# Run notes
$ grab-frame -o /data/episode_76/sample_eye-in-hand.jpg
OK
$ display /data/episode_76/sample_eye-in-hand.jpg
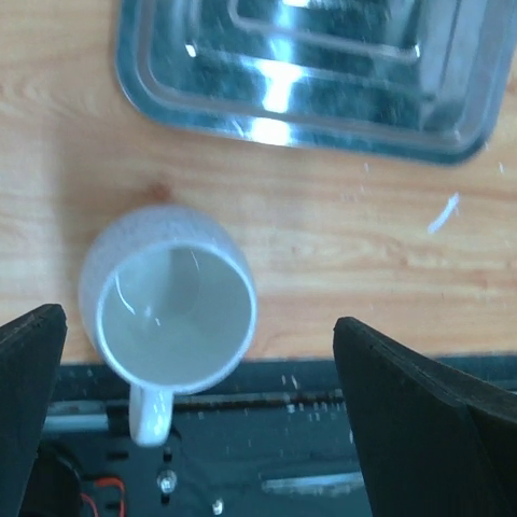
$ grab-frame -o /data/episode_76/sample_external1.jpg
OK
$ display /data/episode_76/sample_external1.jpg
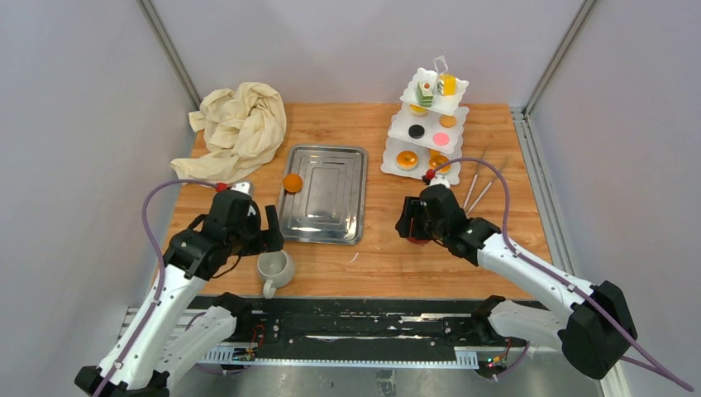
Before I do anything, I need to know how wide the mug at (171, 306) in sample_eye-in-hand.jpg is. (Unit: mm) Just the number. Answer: 80
